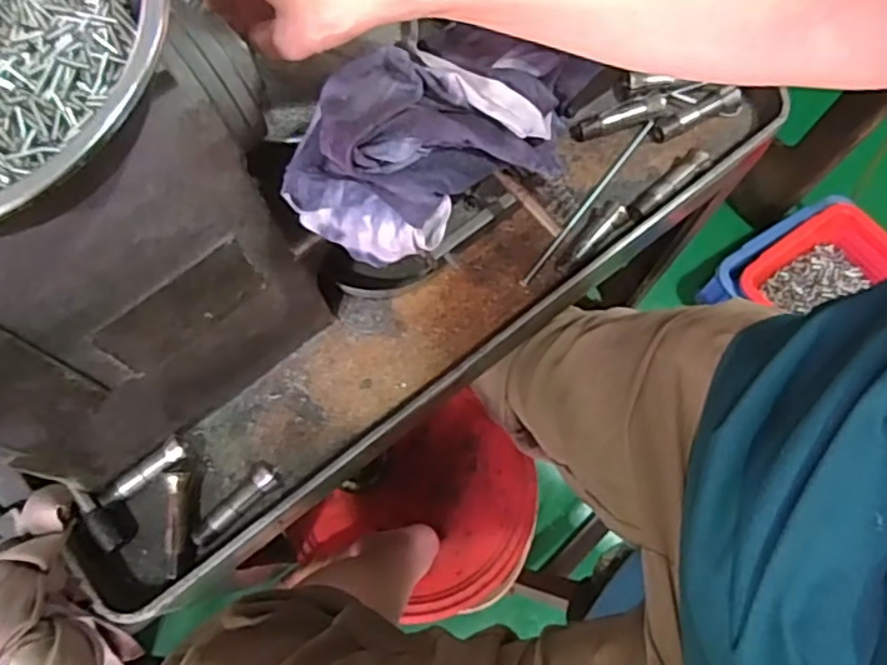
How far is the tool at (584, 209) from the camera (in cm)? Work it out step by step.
Edge pixels: (653, 120), (523, 285)
True size across the view ≈ 18.0 cm
Size in pixels = √((653 - 523)² + (285 - 120)²) = 210 px
Focal length ≈ 700 px
Distance = focal length × true size / size in pixels = 700 × 18.0 / 210 = 60.0 cm
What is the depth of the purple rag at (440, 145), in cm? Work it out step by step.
Edge pixels: (309, 230), (597, 63)
True size across the view ≈ 18.0 cm
Size in pixels = √((597 - 309)² + (230 - 63)²) = 333 px
Distance = focal length × true size / size in pixels = 700 × 18.0 / 333 = 37.8 cm
